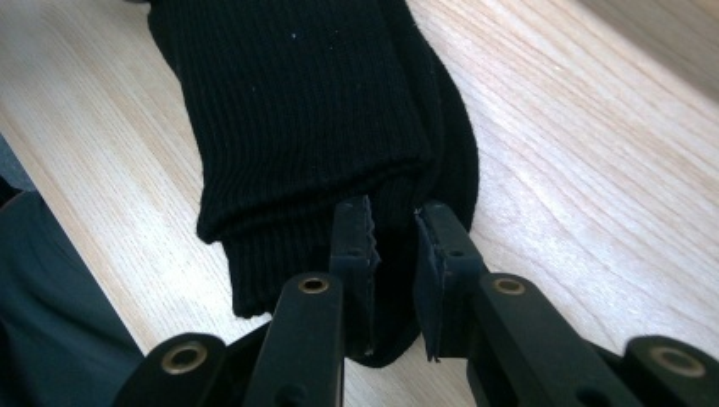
Where along the depth axis is the dark sleeve at x=53, y=324, counting from the camera? -> 21.0 centimeters
Which has more distance from the camera: the spot at x=122, y=256 or the spot at x=299, y=107? -> the spot at x=122, y=256
distance from the spot at x=128, y=75 to the ribbed cuff at x=312, y=128? -> 10.7 centimeters
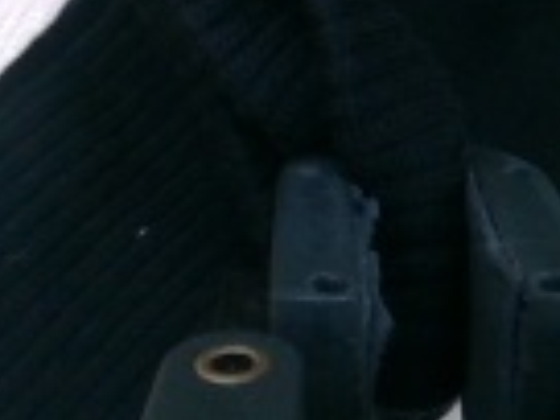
Where along the depth axis is the thick ribbed cuff at x=306, y=39, counting from the camera? -> 10.2 centimeters
Which has more distance from the camera: the spot at x=257, y=162 or the spot at x=504, y=385? -> the spot at x=257, y=162
distance from the thick ribbed cuff at x=306, y=39 to the spot at x=257, y=162? -> 1.9 centimeters
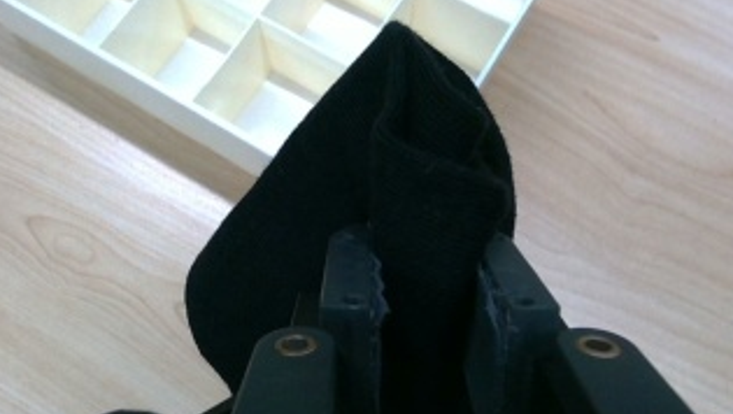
Where along the depth axis is the spot at x=66, y=12, counting from the camera? -> 29.4 centimeters
Which has more distance from the camera: the black cloth at x=392, y=257 or the spot at x=129, y=131? -> the spot at x=129, y=131
distance from the black cloth at x=392, y=257 to the spot at x=66, y=12? -> 29.6 centimeters
